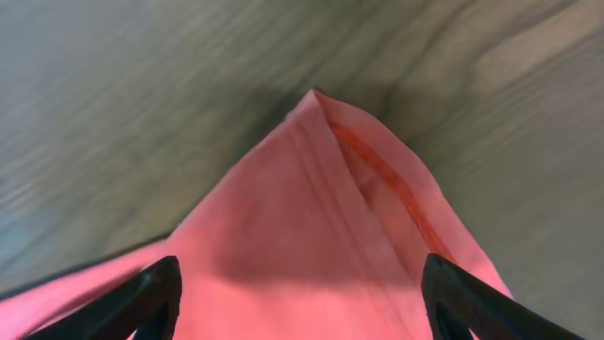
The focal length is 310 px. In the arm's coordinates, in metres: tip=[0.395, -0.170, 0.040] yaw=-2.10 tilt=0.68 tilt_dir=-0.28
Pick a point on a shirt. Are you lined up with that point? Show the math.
Shirt: at (311, 217)
Spot straight below the gripper: (319, 267)
Offset right in the image: about -0.004 m
Offset up in the image: about 0.022 m
Image right, in the arm's axes = (cos(yaw), sin(yaw)) = (cos(-2.10), sin(-2.10)) = (-0.505, -0.863)
Image up, in the arm's axes = (-sin(yaw), cos(yaw)) = (0.863, -0.505)
Move = offset right * image right + offset up * image up = -0.004 * (-0.505, -0.863) + 0.022 * (0.863, -0.505) = (0.021, -0.008) m
Target = tip + move = (0.395, -0.170) + (0.021, -0.008) = (0.416, -0.178) m
Distance to move = sqrt(0.021^2 + (-0.008)^2) = 0.022 m
Lined up (within 0.02 m)? 0.022 >= 0.02, so no
